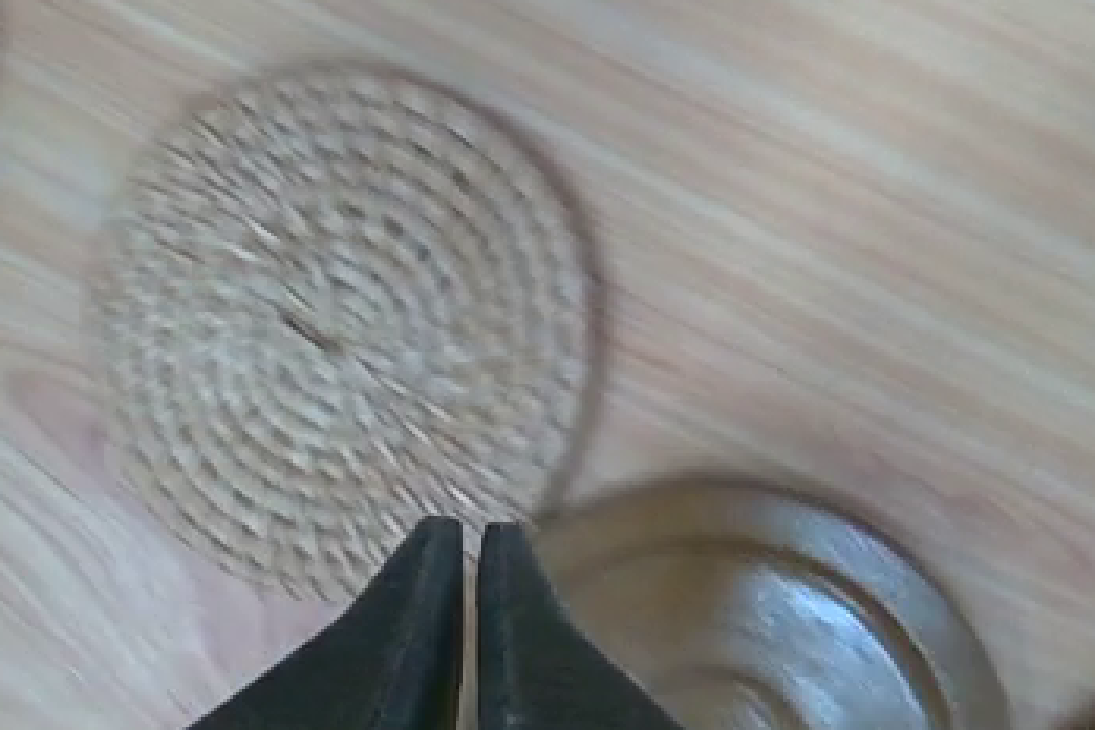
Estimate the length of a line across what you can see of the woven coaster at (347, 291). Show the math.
Physical size ≈ 9.7 cm
Opposite edges: (112, 424), (570, 215)
Size in pixels = √((570 − 112)² + (424 − 215)²) = 503 px
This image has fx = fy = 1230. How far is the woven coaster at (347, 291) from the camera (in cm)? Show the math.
Distance = focal length × physical size ÷ size in pixels = 1230 × 9.7 ÷ 503 = 23.7 cm
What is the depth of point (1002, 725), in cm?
22.0
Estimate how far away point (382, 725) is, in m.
0.09
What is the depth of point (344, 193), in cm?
22.5
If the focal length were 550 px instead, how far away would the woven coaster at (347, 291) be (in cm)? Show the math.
Distance = focal length × physical size ÷ size in pixels = 550 × 9.7 ÷ 503 = 10.6 cm
